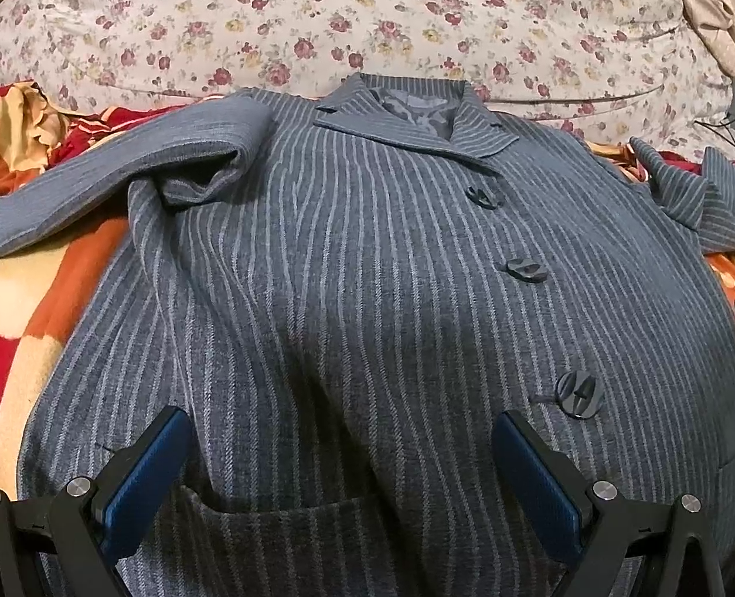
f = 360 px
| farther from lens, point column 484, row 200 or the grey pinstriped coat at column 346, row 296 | Point column 484, row 200. |
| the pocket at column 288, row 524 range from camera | 3.4 inches. |
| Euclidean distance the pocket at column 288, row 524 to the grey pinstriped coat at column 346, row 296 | 3.5 inches. |
